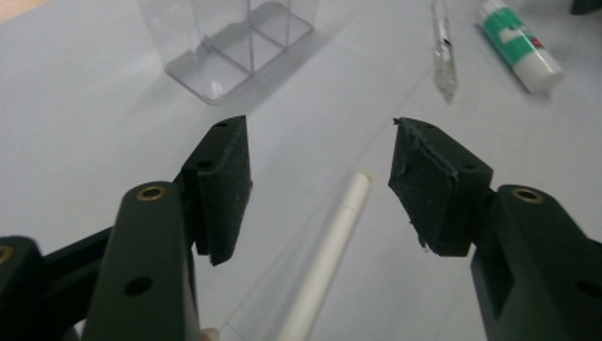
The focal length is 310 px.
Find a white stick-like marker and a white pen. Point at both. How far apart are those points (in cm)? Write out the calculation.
White stick-like marker: pixel (304, 310), depth ≈ 16.0 cm
White pen: pixel (446, 81), depth ≈ 25.7 cm
Offset in the image plane ≈ 19.0 cm
Depth offset = 25.7 − 16.0 = 9.7 cm
Total distance = √(offset in the image plane² + depth offset²) = √(19.0² + 9.7²) = 21.3 cm
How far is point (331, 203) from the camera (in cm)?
19.5
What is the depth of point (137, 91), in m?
0.228
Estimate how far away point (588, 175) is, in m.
0.221
